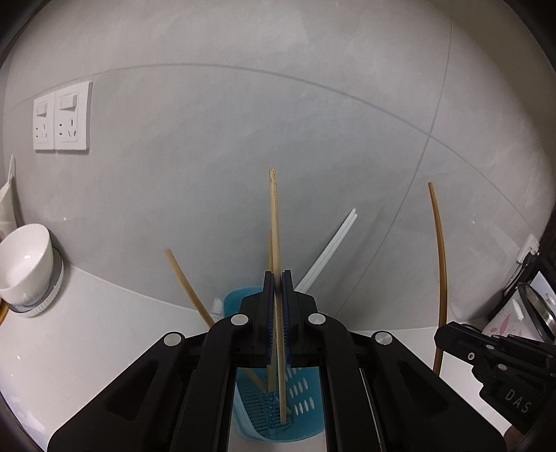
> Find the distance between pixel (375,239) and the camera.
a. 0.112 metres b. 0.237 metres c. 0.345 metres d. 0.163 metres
b
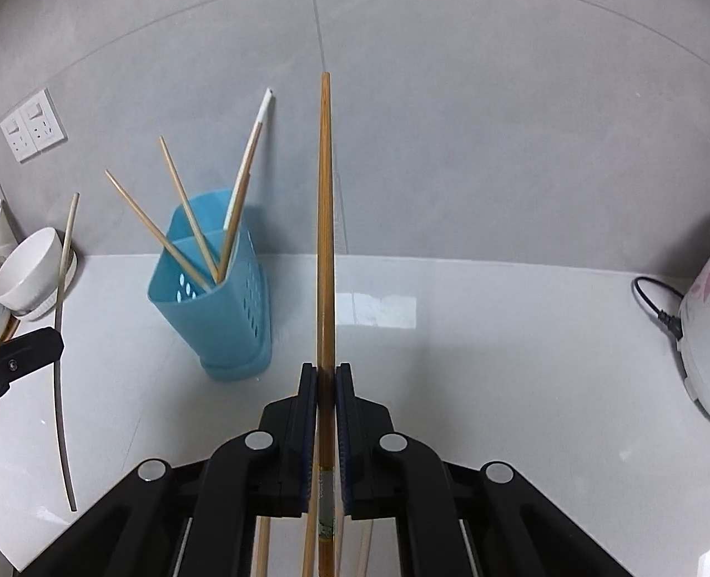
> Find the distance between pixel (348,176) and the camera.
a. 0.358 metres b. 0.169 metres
a
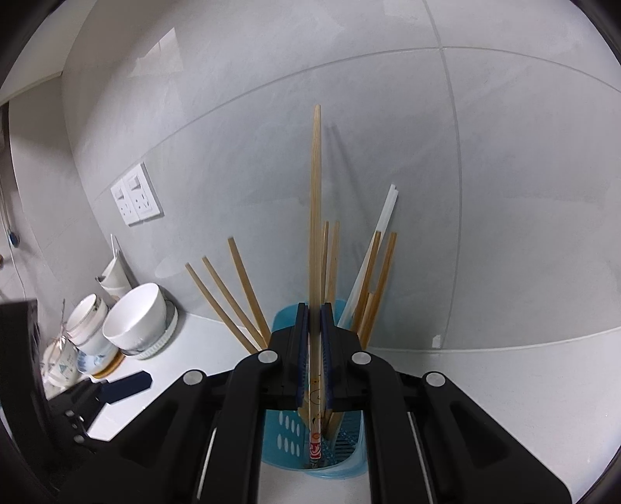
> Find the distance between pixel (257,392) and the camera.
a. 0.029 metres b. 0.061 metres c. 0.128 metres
b
